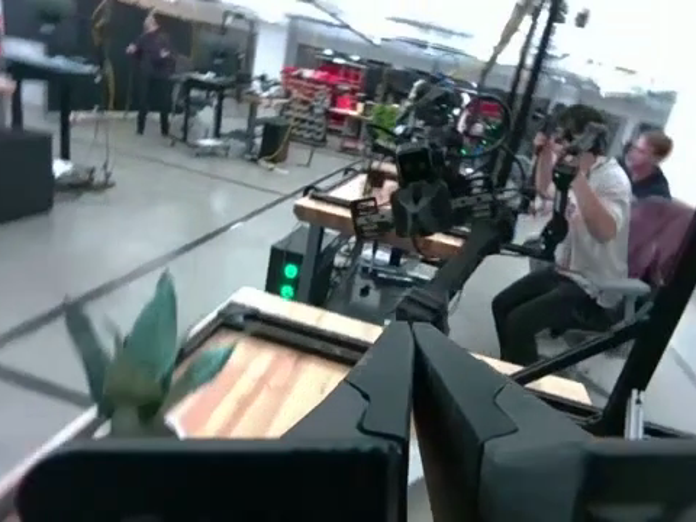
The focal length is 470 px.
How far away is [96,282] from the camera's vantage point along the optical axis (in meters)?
2.837

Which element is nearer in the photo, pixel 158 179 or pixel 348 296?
pixel 348 296

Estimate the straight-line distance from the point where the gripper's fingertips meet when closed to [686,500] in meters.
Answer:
0.075

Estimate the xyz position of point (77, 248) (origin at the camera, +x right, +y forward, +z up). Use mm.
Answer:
(-1787, 3199, 81)

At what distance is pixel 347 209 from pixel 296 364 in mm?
1224

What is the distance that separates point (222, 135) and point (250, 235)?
2.424 meters

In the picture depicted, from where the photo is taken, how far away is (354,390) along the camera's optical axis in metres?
0.071

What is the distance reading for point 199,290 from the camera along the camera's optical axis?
2.978 metres

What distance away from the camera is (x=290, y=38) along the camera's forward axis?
5098 mm

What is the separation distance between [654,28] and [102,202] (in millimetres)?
4825

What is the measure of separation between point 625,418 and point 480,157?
518 mm

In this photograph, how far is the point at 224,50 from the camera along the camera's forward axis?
519.0cm

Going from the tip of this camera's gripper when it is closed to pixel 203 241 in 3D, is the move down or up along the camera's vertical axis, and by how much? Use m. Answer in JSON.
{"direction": "up", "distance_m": 0.171}

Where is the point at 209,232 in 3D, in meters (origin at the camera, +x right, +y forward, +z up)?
(-1.124, 3.903, 0.230)

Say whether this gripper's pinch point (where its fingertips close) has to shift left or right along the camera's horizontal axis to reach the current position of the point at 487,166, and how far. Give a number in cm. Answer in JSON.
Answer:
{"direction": "right", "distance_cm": 16.5}

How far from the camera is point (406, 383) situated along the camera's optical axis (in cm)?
7.4

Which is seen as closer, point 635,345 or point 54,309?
point 635,345

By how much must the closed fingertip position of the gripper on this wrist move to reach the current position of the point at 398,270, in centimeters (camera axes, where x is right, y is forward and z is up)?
(30.5, 288.9, -4.1)

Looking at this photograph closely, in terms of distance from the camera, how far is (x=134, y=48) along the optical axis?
478.8 cm

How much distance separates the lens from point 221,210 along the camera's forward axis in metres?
4.459

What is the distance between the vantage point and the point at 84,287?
9.057 ft

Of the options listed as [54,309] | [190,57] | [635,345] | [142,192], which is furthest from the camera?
[190,57]

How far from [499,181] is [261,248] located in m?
3.322

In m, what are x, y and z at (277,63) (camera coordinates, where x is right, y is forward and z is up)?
(-0.769, 5.224, 2.178)

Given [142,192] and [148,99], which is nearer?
[142,192]

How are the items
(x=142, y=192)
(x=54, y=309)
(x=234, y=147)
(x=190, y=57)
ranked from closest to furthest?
1. (x=54, y=309)
2. (x=142, y=192)
3. (x=190, y=57)
4. (x=234, y=147)

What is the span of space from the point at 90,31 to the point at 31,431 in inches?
155.39
